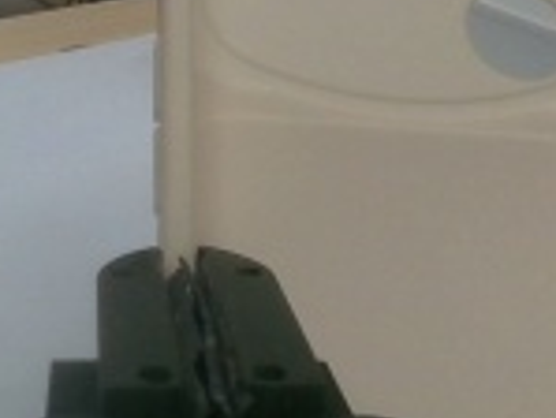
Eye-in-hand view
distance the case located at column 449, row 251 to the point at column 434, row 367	3 cm
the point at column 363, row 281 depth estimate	17 cm
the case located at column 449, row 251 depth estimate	18 cm
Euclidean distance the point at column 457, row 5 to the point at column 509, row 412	9 cm
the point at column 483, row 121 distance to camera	20 cm
